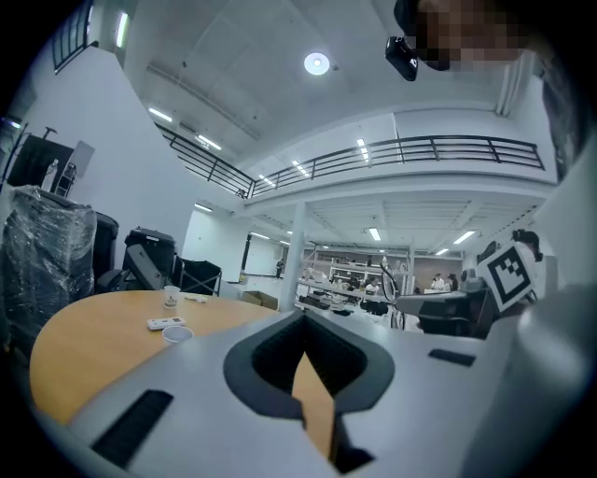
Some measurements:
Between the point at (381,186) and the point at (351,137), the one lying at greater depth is the point at (351,137).
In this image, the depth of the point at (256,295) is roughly 2.75 m.
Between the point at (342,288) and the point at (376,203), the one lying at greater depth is the point at (376,203).
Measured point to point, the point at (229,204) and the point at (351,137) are 4.65 m apart.
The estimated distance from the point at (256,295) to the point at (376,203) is 3.17 m.
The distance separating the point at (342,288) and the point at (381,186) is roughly 1.81 m.
